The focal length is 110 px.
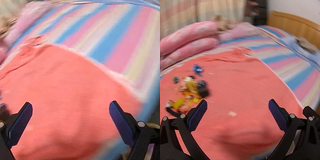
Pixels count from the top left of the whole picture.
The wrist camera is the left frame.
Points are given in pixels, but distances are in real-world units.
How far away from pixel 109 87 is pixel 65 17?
0.608 metres

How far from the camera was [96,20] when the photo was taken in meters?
0.463

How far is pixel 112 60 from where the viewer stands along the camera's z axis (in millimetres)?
299

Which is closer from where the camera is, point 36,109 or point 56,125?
point 56,125

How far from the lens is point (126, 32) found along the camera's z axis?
1.107 feet

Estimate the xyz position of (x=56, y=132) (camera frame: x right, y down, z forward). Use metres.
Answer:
(-0.055, 0.128, 0.226)

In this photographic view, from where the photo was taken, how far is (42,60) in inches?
16.96

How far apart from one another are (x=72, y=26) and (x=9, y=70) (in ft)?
1.395

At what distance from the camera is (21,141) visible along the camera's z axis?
0.247m

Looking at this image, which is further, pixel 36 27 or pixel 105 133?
pixel 36 27

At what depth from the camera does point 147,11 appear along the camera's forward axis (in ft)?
1.187

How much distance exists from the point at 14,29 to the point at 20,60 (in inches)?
17.52

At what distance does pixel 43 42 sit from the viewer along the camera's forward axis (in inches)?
20.71

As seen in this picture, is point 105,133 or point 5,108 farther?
point 5,108

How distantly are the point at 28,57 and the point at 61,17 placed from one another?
15.79 inches

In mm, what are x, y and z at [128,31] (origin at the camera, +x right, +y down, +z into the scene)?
(184, -178, 337)

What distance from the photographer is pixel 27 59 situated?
474 mm

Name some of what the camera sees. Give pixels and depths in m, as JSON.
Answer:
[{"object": "toys", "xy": [3, 112], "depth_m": 0.301}]
